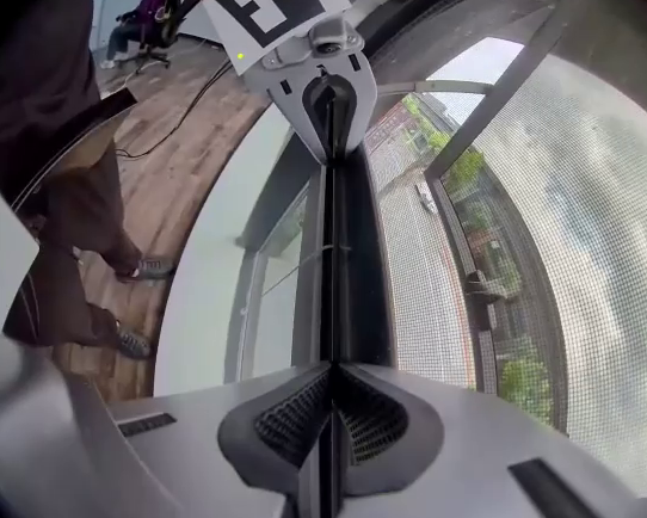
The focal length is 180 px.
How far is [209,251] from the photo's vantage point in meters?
0.86

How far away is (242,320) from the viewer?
2.851 ft

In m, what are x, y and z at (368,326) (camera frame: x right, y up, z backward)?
(0.029, -0.043, -0.108)

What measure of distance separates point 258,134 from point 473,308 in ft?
6.30

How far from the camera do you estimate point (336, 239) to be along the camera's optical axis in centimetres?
14.0

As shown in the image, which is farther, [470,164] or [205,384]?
[205,384]

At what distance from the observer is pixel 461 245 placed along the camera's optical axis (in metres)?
0.35

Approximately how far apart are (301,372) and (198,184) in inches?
54.20

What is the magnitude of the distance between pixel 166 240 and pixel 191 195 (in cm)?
34.6

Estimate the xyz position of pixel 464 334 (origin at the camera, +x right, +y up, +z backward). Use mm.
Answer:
(291, -153, -290)

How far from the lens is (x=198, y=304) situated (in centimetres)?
75.2

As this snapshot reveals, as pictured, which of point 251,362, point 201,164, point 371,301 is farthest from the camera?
point 201,164

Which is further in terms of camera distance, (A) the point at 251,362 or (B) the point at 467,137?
(A) the point at 251,362

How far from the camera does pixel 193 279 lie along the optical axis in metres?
0.77

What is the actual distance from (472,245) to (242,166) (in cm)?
140.5

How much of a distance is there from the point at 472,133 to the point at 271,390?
0.62 meters

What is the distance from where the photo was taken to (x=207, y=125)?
1258 mm

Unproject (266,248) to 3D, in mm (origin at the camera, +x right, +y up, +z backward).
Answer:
(-315, 58, -980)

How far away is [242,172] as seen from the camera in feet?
3.82

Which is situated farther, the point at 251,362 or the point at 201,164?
the point at 201,164

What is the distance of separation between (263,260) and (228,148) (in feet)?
3.50

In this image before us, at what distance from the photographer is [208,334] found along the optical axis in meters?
0.73

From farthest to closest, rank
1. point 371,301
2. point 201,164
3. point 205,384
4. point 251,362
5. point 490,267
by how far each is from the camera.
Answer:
point 201,164 > point 251,362 > point 205,384 > point 490,267 > point 371,301
